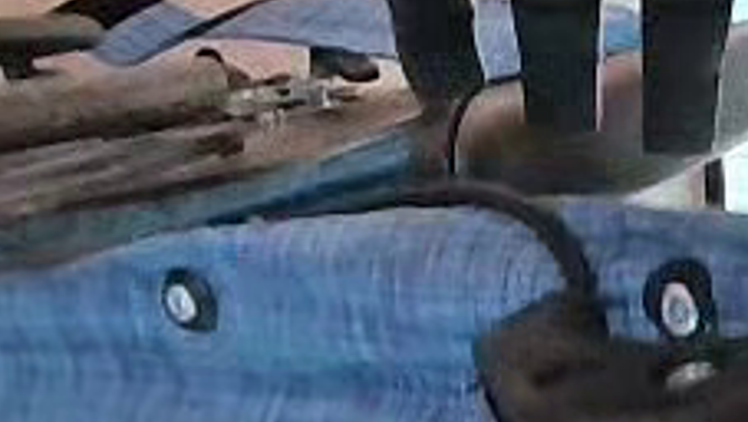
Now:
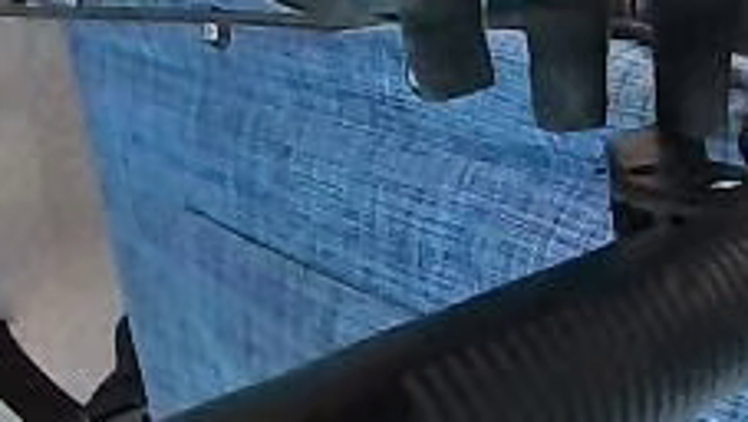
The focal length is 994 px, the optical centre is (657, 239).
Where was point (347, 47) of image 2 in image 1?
[77, 286]
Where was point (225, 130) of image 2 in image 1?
out of view
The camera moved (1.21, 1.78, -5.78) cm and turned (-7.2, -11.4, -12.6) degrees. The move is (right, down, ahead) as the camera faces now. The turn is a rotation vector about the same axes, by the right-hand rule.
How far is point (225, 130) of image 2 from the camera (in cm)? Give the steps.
Match in image 1: out of view, so can't triangulate
Depth by eye ≈ 39.2 cm
